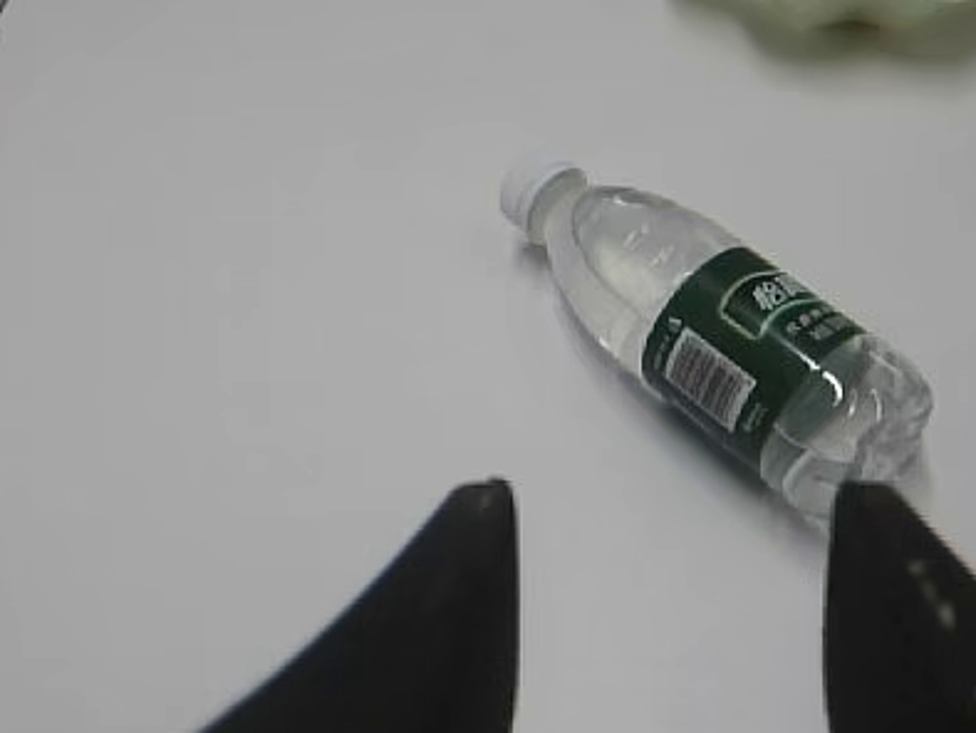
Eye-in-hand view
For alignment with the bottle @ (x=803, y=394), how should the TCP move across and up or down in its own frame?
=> Aligning the claw with the bottle @ (x=803, y=394) in the tool frame takes 4.5 centimetres right and 9.7 centimetres down.
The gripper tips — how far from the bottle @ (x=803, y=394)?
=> The fingertips are 25.1 centimetres from the bottle @ (x=803, y=394).
